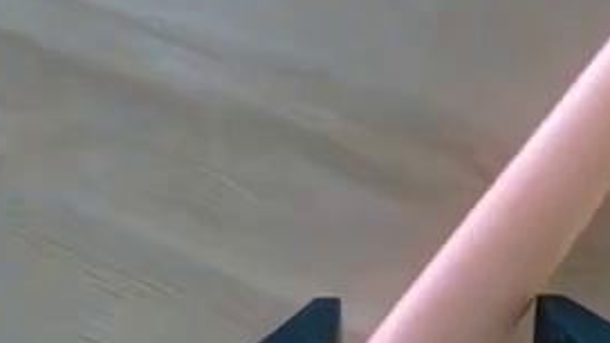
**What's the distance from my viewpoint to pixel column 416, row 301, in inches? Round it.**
about 4 inches

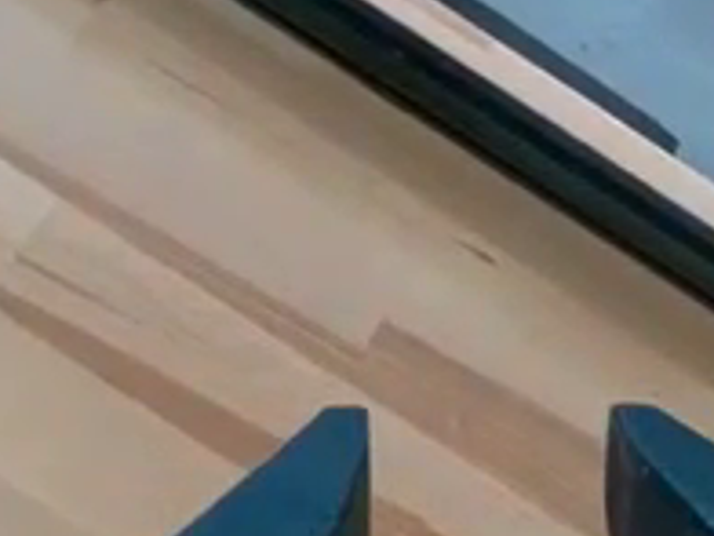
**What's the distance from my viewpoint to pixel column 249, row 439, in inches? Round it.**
about 16 inches

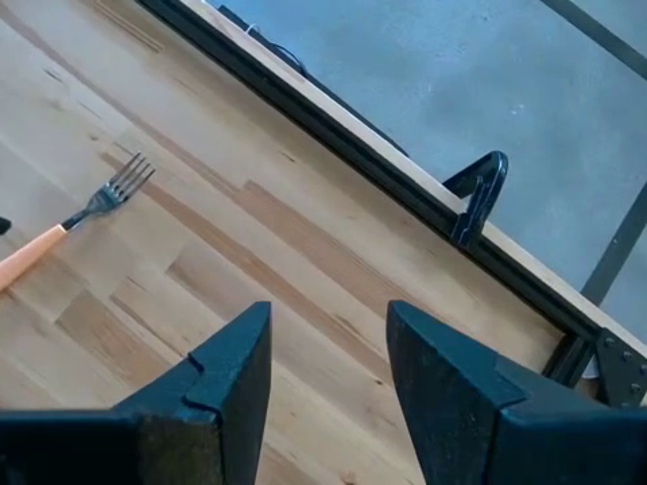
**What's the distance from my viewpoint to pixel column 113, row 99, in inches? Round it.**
about 15 inches

